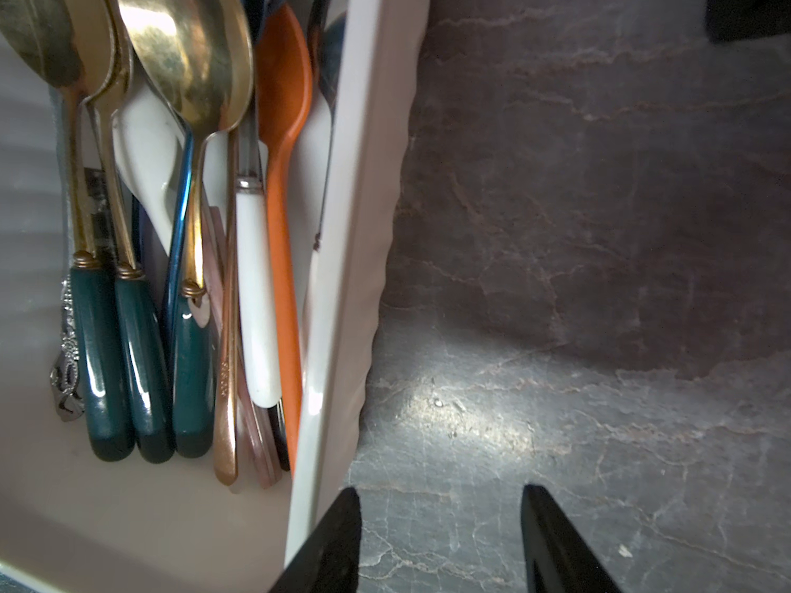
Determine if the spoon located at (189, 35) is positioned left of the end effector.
yes
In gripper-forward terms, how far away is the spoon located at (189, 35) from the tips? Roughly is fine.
about 6 cm
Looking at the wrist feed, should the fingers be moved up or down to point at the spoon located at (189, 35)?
up
